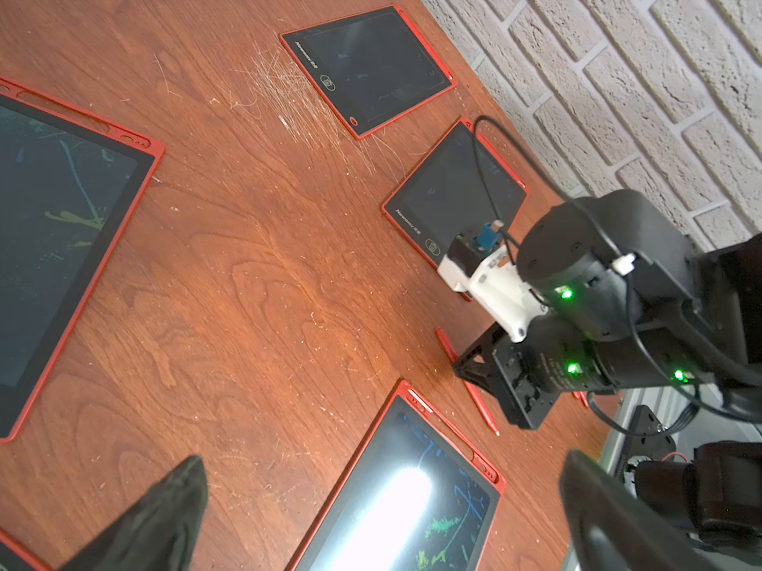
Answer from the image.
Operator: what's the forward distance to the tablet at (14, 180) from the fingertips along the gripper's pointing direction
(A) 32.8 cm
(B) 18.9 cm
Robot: B
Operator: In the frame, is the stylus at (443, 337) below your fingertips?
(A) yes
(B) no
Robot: B
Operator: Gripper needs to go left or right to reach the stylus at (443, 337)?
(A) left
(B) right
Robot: B
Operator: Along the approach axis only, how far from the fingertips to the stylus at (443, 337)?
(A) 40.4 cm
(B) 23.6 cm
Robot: B
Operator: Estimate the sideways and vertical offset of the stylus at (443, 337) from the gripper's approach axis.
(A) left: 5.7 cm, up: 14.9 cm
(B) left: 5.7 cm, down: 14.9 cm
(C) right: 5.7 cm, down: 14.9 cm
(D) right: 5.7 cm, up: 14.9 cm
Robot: C
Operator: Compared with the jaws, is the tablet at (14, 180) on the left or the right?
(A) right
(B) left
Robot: B
